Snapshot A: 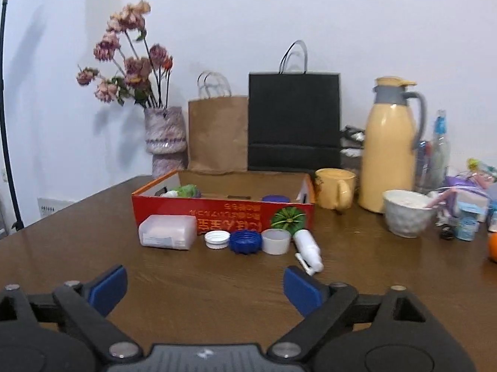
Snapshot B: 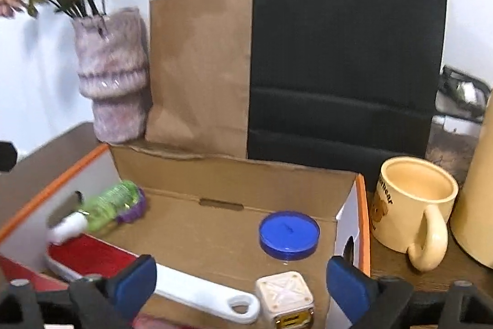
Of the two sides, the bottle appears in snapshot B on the left.
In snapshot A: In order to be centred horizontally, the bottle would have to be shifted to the left.
